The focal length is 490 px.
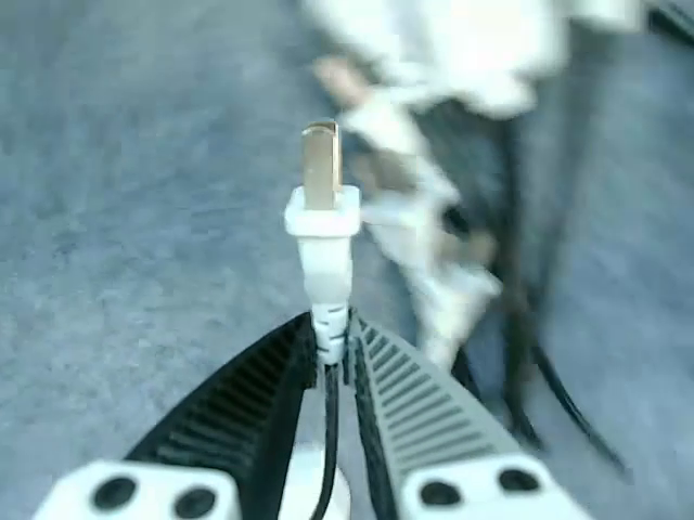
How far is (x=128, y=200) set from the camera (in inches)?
6.60

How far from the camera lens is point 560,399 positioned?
178 millimetres

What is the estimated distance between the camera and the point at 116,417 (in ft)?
0.606

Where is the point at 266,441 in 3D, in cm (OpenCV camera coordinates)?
(-1.5, 3.3, 9.1)

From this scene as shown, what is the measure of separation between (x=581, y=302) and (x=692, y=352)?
0.145 feet

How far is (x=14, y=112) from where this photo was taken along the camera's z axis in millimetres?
162

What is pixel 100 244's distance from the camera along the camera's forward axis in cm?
17.1

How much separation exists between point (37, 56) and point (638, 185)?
7.91 inches

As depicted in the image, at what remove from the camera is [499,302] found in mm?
174

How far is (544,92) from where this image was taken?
0.521 ft

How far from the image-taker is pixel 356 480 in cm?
19.3

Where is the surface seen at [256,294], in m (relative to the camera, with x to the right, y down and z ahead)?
(-0.032, 0.011, 0.173)

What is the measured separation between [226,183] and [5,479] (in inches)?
5.83

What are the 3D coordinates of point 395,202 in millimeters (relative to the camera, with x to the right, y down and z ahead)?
(17, -21, 167)

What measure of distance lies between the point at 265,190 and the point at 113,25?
0.227 ft

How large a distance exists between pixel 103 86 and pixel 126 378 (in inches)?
4.03

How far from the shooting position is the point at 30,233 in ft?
0.560

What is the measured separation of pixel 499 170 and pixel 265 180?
7.9cm
